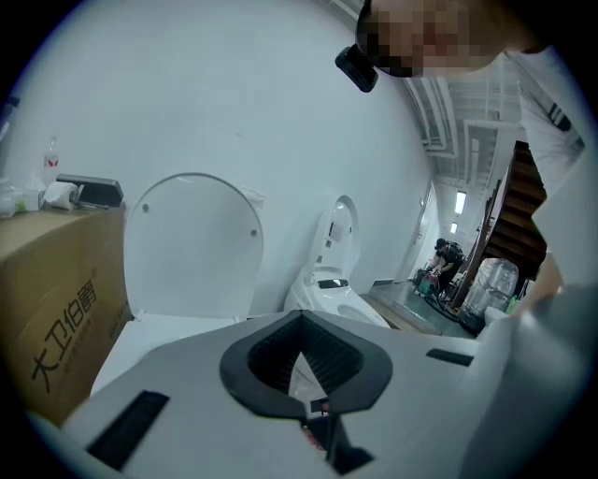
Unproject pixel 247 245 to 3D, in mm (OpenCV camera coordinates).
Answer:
(-141, 17, 365)

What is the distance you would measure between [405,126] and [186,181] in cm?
197.6

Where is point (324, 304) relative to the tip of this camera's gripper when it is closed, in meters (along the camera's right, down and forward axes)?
(0.109, 0.252, 0.511)

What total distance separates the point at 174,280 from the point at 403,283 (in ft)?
10.501

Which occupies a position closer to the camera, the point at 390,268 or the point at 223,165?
the point at 223,165

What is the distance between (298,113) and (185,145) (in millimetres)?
541

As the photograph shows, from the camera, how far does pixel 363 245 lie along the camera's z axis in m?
1.208

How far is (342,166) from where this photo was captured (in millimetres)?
811

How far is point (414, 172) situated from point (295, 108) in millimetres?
1727

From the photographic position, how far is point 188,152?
1.344 ft

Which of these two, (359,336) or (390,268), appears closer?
(359,336)

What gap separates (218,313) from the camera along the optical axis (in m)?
0.361

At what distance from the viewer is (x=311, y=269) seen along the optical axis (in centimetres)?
71.4

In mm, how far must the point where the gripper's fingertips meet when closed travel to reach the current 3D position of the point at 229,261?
307

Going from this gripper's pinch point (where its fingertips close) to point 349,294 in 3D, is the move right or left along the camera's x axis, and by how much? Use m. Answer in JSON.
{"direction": "right", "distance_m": 0.295}

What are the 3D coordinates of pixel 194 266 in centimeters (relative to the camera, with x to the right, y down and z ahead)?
(-26.3, 6.7, 30.4)

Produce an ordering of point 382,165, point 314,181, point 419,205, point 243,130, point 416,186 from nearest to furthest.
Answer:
point 243,130
point 314,181
point 382,165
point 416,186
point 419,205

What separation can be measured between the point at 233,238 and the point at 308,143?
2.067 feet

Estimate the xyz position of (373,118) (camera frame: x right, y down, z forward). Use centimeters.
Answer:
(56.7, -93.4, 81.7)

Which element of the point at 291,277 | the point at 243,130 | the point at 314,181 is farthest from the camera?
the point at 291,277

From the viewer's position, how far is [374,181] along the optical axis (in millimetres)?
1020

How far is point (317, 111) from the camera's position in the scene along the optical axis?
24.12 inches

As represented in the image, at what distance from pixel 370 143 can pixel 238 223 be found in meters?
1.105

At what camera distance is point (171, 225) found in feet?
0.845

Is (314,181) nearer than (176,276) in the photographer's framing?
No

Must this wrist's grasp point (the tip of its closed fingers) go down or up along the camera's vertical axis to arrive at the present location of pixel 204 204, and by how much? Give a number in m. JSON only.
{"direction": "up", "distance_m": 0.135}

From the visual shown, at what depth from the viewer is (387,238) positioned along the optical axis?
1431mm
